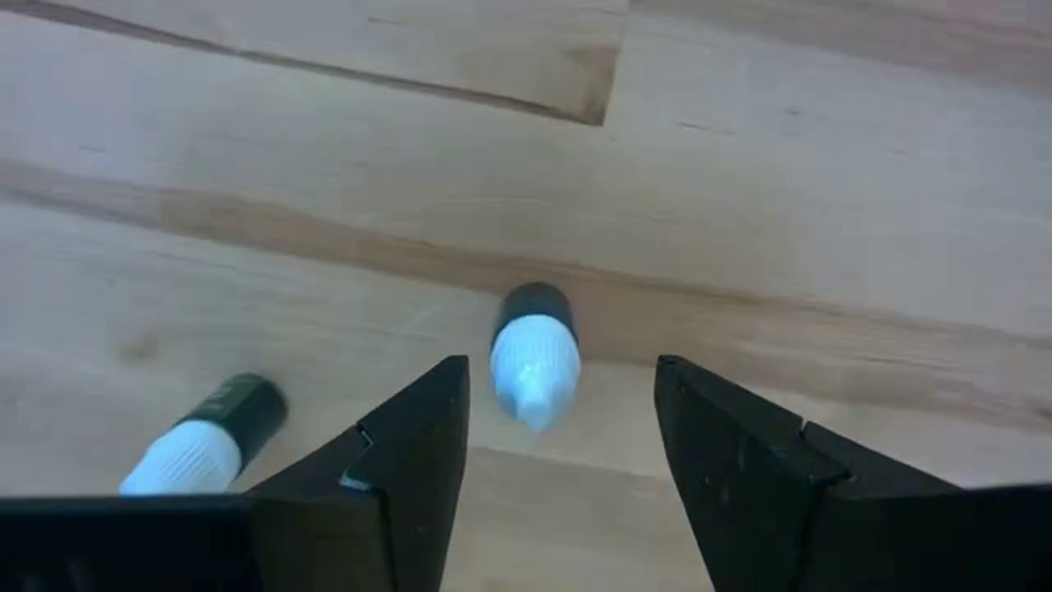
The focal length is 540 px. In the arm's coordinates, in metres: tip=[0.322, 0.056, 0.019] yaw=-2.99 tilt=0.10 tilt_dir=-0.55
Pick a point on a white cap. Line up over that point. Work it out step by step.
White cap: pixel (535, 359)
Where the gripper would land: (575, 383)
Error right in the image ≈ -0.008 m
Error up in the image ≈ 0.008 m
Image right, in the arm's axes = (cos(yaw), sin(yaw)) = (cos(-2.99), sin(-2.99)) = (-0.989, -0.151)
Image up, in the arm's axes = (-sin(yaw), cos(yaw)) = (0.151, -0.989)
Move = error right * image right + error up * image up = -0.008 * (-0.989, -0.151) + 0.008 * (0.151, -0.989) = (0.009, -0.007) m
Goal = tip + move = (0.322, 0.056) + (0.009, -0.007) = (0.331, 0.049) m
Length of the move = sqrt(0.009^2 + (-0.007)^2) = 0.011 m
Lined up before moving (within 0.02 m)? 0.011 < 0.02, so yes
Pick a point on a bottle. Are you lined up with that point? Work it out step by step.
Bottle: pixel (194, 459)
Where the gripper would land: (575, 383)
Error right in the image ≈ -0.080 m
Error up in the image ≈ -0.018 m
Image right, in the arm's axes = (cos(yaw), sin(yaw)) = (cos(-2.99), sin(-2.99)) = (-0.989, -0.151)
Image up, in the arm's axes = (-sin(yaw), cos(yaw)) = (0.151, -0.989)
Move = error right * image right + error up * image up = -0.080 * (-0.989, -0.151) + (-0.018) * (0.151, -0.989) = (0.076, 0.030) m
Goal = tip + move = (0.322, 0.056) + (0.076, 0.030) = (0.398, 0.086) m
Length of the move = sqrt(0.076^2 + 0.030^2) = 0.082 m
Lined up (within 0.02 m)? 0.082 >= 0.02, so no
